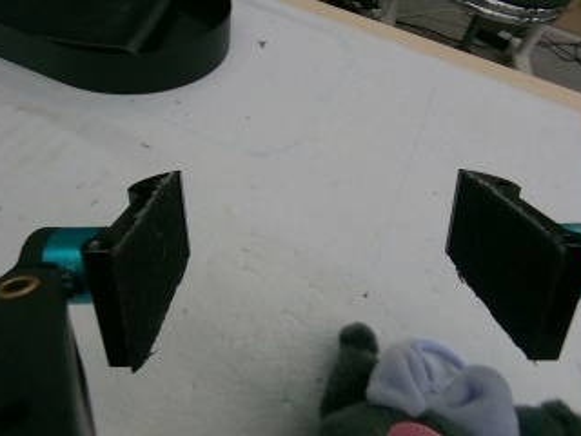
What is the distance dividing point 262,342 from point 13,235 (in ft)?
0.429

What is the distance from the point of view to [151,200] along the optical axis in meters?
0.090

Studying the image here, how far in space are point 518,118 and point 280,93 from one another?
0.189 m

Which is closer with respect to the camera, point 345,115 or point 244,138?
point 244,138

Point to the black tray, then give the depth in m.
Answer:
(128, 44), 0.266 m

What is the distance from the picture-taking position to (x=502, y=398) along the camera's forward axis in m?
0.122

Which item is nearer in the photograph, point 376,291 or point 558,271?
point 558,271

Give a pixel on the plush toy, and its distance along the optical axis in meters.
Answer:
[436,393], 0.130 meters

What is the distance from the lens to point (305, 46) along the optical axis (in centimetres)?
33.4

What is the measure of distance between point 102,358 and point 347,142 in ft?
0.622

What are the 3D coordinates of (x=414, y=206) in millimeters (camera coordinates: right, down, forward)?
(75, -7, 237)

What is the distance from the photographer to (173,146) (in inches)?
9.44

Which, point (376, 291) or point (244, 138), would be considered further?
point (244, 138)

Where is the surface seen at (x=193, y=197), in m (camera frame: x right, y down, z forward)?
(-0.054, -0.012, 0.218)

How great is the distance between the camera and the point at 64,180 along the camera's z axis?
21.2 centimetres

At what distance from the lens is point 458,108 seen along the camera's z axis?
0.309 meters

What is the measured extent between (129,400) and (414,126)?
0.805ft

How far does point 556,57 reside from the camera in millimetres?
1721

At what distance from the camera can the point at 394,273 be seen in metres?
0.206
